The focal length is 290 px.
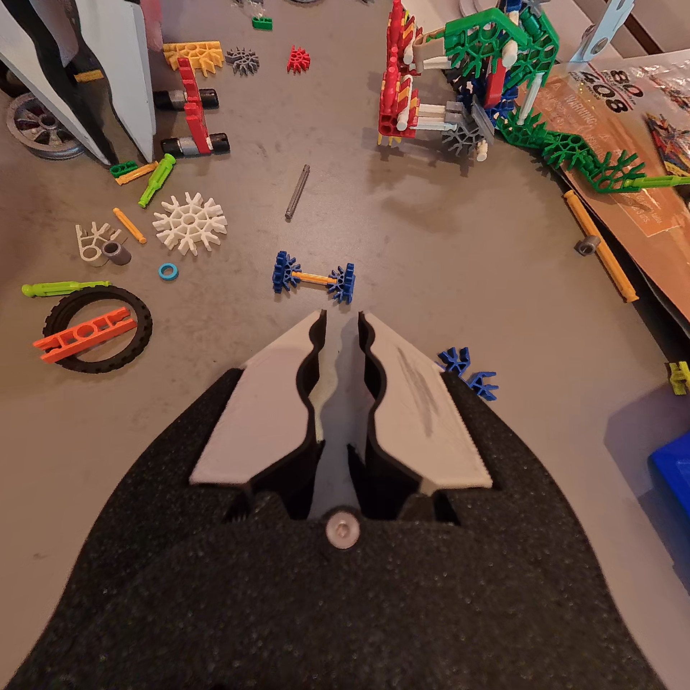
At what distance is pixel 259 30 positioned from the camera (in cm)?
21.7

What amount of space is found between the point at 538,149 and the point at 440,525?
276mm

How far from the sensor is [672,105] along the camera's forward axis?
0.794 feet

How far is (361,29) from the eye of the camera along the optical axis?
0.757 ft

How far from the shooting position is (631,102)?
0.225m

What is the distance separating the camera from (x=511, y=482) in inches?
2.50

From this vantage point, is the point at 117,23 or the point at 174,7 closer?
the point at 117,23

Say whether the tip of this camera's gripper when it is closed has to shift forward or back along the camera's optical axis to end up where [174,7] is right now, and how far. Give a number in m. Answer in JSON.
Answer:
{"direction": "forward", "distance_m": 0.060}

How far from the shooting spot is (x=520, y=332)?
17.5 centimetres

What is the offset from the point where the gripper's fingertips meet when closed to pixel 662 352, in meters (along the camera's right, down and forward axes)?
(0.199, 0.019, 0.029)

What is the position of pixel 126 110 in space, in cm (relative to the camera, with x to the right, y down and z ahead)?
(-11.1, -11.9, 14.7)

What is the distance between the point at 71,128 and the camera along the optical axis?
151 millimetres

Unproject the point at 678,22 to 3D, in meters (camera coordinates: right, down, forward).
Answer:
(0.331, -0.320, 0.287)

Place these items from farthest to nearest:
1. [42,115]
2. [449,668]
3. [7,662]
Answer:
1. [42,115]
2. [7,662]
3. [449,668]

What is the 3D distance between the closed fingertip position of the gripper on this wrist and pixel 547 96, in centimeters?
23.7

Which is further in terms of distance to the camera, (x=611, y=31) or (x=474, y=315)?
(x=611, y=31)

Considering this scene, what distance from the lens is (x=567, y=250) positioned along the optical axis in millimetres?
195

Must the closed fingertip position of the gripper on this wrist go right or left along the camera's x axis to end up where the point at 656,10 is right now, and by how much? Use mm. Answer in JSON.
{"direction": "right", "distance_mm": 310}

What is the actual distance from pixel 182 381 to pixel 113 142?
15.7cm

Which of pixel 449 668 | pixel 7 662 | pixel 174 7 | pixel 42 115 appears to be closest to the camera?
pixel 449 668

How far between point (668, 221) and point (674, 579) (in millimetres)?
206

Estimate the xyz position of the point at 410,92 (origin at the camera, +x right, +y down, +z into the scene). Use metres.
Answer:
(0.038, -0.149, 0.170)

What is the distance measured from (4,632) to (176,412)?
0.318 ft

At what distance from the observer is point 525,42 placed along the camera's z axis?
0.132 meters

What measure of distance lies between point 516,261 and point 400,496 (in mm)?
177

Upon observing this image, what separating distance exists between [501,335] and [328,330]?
10.3 centimetres
